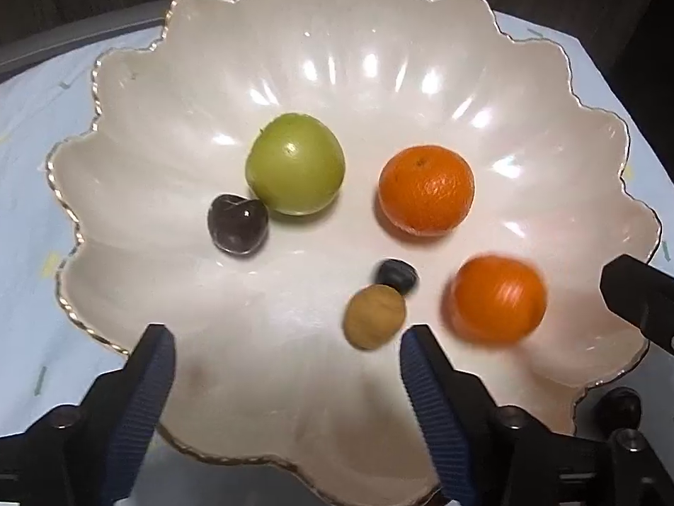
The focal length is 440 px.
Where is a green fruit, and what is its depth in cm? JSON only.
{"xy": [294, 166], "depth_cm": 19.3}
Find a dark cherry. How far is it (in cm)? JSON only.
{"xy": [235, 220], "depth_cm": 19.9}
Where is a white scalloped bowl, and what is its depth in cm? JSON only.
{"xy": [392, 66], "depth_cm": 26.0}
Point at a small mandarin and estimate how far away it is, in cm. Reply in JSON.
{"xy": [495, 300], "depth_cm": 16.1}
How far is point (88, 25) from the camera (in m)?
0.42
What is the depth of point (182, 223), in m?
0.22
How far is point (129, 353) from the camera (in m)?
0.14
